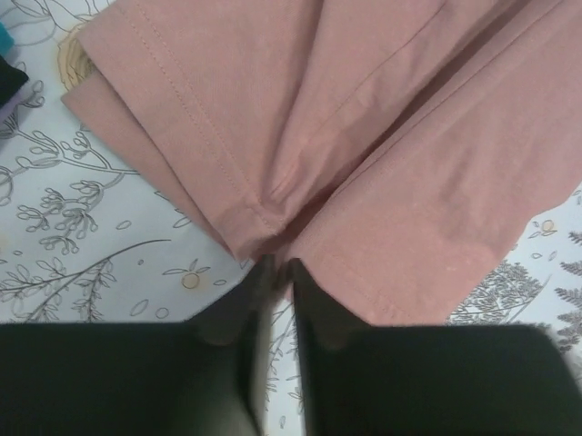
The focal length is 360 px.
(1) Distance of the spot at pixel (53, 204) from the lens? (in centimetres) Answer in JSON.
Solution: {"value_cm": 15.8}
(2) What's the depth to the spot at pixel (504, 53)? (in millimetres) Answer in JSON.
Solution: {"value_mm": 159}
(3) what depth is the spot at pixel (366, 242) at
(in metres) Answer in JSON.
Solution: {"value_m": 0.185}
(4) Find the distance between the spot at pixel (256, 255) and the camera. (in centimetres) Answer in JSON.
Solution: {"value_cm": 16.7}
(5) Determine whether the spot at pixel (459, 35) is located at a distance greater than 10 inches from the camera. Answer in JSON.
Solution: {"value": false}
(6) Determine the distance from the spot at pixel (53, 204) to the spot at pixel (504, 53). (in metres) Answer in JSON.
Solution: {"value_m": 0.214}
